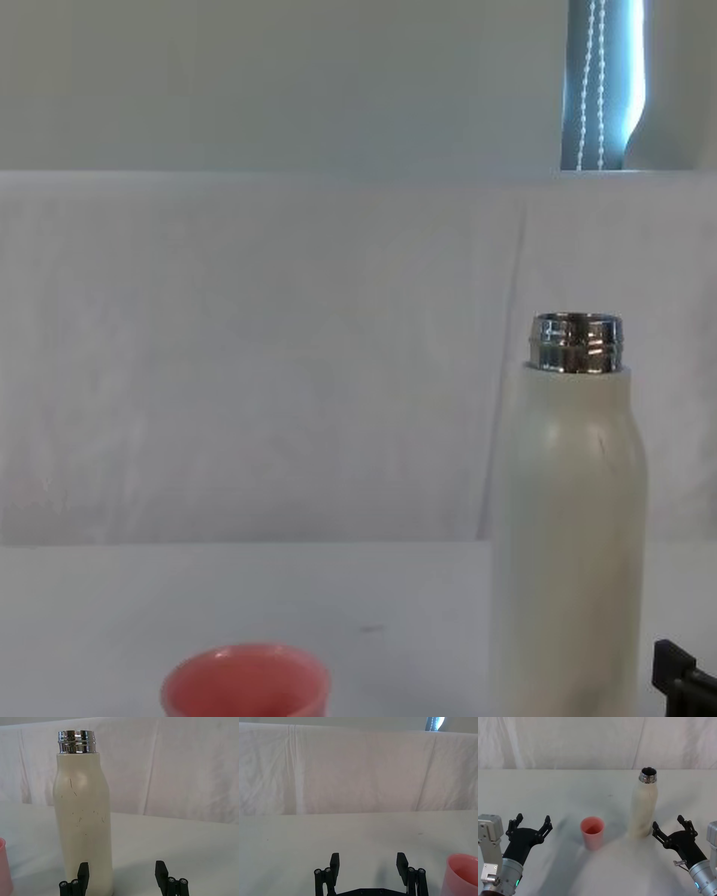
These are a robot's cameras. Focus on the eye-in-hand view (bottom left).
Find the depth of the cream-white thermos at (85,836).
Depth: 18.3cm.
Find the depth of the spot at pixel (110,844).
Depth: 21.2cm.
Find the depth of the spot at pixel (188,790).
Depth: 53.4cm.
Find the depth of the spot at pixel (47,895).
Depth: 24.5cm.
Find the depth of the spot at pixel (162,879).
Depth: 15.0cm.
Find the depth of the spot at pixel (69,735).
Depth: 16.7cm.
